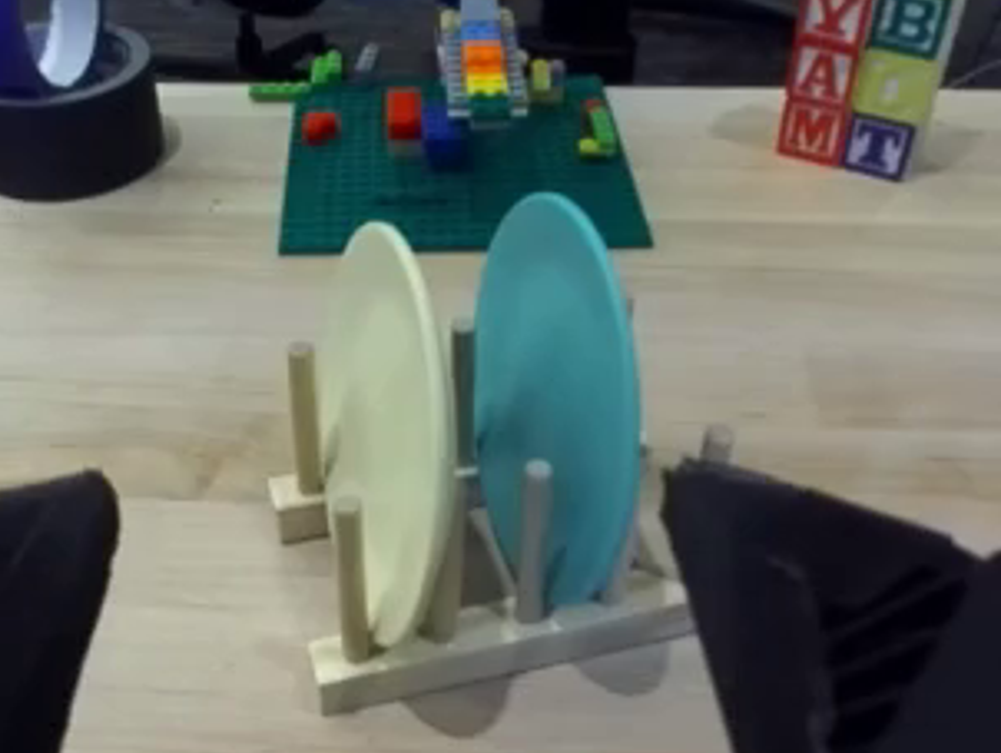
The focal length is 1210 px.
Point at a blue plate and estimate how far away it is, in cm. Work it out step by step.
Location: (555, 369)
Edge pixels: (558, 197), (558, 605)
Span in the image = 605 - 197 = 408 px
Actual span ~ 11.1 cm
Distance = focal length * actual span / span in the image = 1210 * 11.1 / 408 = 32.9 cm
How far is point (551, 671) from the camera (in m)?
0.35
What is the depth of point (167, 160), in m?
0.58
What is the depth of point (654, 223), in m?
0.53
